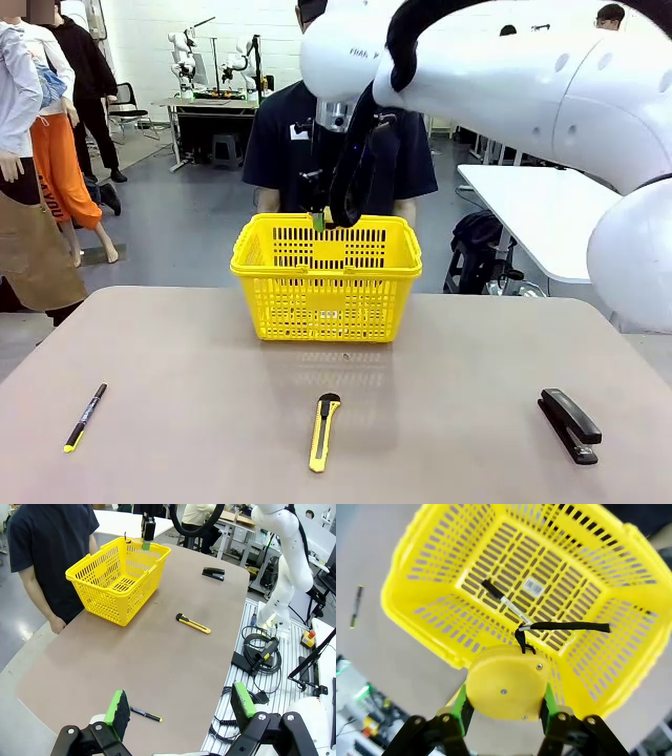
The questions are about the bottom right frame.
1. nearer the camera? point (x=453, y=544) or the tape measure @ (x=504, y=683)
the tape measure @ (x=504, y=683)
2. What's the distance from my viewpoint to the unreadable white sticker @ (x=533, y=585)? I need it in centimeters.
about 36.6 cm
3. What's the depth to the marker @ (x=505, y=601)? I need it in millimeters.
about 371 mm
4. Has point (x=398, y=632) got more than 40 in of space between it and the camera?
no
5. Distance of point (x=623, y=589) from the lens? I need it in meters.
about 0.295 m
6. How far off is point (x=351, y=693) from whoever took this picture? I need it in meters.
about 0.549 m
